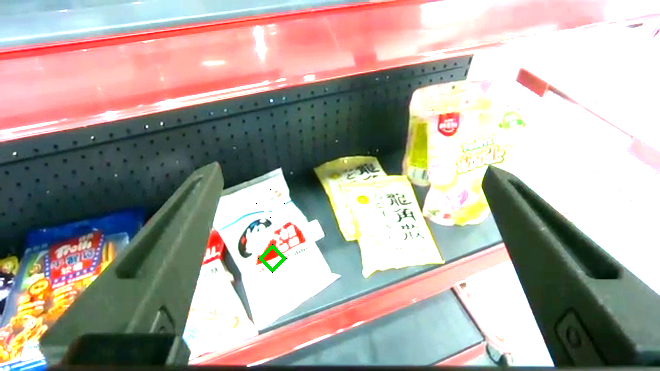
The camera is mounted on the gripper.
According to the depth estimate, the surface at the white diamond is 566 mm from the camera.
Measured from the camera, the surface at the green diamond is 511 mm away.
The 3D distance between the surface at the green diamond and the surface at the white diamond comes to 99 mm.
